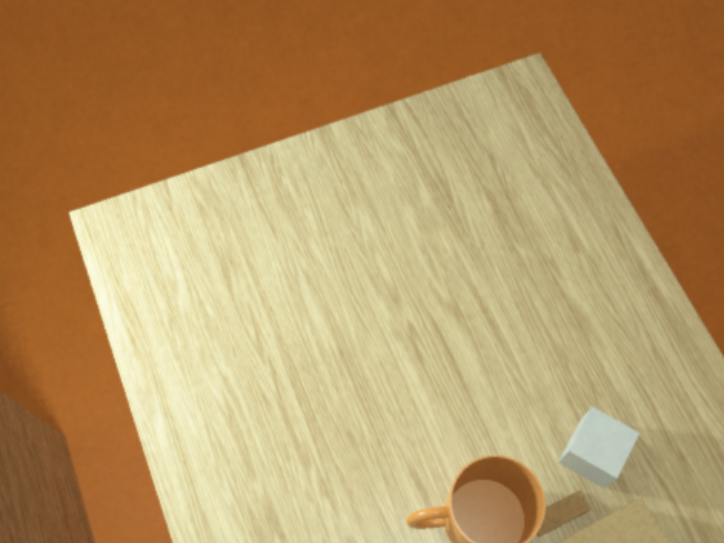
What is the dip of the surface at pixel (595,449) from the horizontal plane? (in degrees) 0°
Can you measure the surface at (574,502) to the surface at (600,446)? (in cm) 6.4cm
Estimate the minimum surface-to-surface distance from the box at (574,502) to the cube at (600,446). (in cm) 1.5cm
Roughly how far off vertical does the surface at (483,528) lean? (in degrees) 90°
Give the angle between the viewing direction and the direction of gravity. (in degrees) 26°
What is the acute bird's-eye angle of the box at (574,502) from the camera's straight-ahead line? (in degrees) 68°
